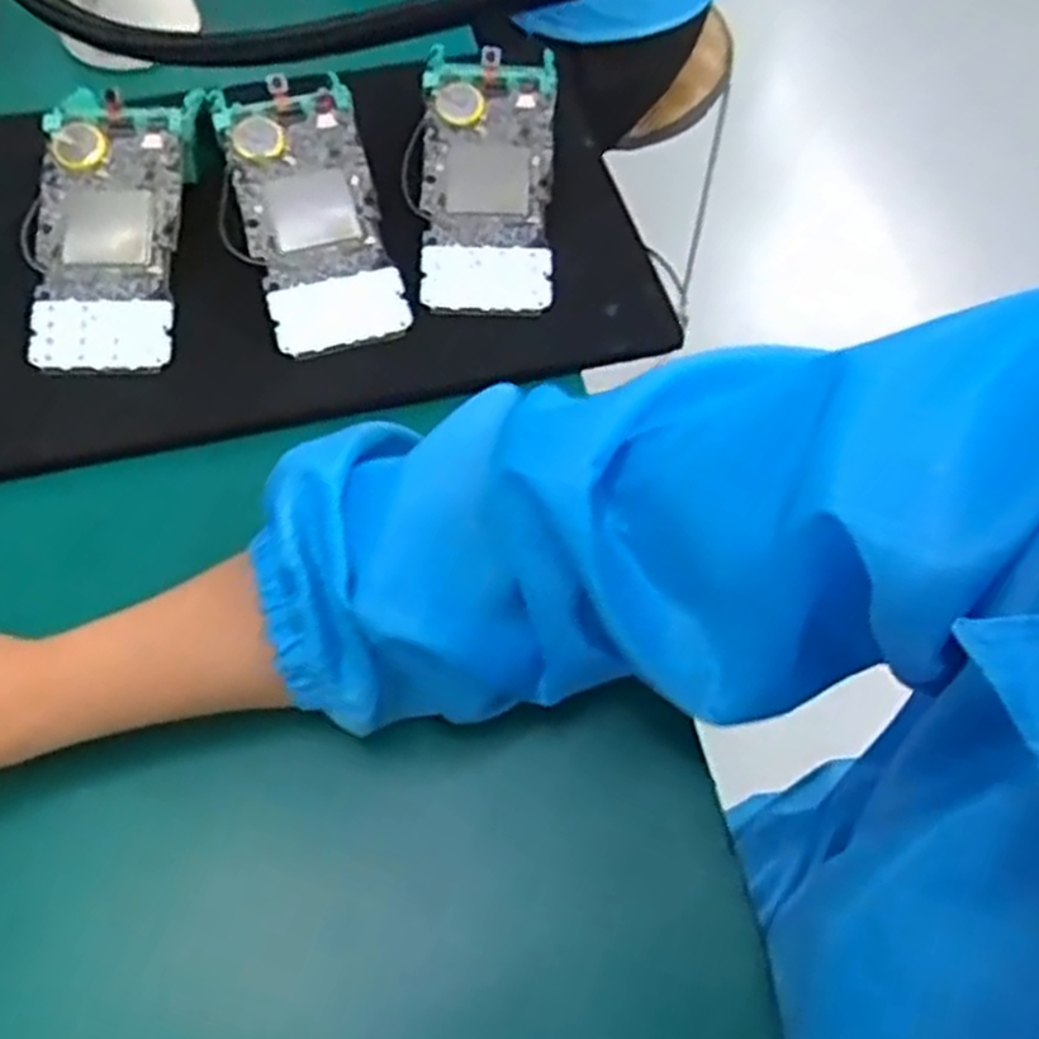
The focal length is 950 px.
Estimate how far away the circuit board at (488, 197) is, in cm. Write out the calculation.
Edges: (488, 45), (483, 313)
Real size ≈ 14.0 cm
Size in the image = √((488 − 483)² + (313 − 45)²) = 268 px
Distance from the camera = focal length × real size ÷ size in the image = 950 × 14.0 ÷ 268 = 49.6 cm
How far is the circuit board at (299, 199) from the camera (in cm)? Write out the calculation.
Edges: (271, 74), (347, 348)
Real size ≈ 14.3 cm
Size in the image = √((347 − 271)² + (348 − 74)²) = 284 px
Distance from the camera = focal length × real size ÷ size in the image = 950 × 14.3 ÷ 284 = 47.8 cm
